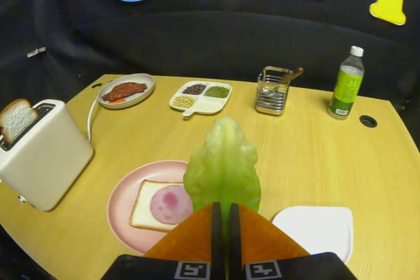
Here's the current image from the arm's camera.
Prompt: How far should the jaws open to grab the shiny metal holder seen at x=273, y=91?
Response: I'd say 7.8 centimetres.

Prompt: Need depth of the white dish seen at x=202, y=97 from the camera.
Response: 59.4 centimetres.

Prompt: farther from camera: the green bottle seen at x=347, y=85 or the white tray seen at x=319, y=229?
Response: The green bottle lies farther out.

